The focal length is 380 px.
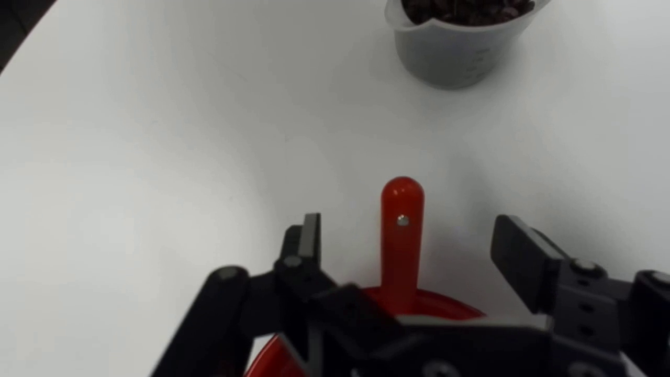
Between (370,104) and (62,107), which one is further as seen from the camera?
(62,107)

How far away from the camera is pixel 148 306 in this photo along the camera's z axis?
0.26 metres

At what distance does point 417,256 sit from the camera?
169mm

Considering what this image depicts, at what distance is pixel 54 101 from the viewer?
296 millimetres

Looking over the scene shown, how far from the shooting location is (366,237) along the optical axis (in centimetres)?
24.6

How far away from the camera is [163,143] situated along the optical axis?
0.910 feet

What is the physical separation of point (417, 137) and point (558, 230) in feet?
0.33

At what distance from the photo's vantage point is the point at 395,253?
0.17m

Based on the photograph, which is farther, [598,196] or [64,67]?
[64,67]

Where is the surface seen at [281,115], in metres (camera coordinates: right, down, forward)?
(-0.037, -0.052, 0.267)

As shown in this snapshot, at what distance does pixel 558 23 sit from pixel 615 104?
63 mm

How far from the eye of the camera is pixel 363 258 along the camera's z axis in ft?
0.80

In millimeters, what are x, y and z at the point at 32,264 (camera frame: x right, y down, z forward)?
(-219, 54, 278)

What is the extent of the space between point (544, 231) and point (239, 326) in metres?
0.20

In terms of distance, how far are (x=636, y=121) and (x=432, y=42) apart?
145mm

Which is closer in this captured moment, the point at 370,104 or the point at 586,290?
the point at 586,290

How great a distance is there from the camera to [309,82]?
0.27 metres

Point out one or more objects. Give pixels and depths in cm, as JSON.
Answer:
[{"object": "red bowl", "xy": [450, 306], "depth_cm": 18.2}]
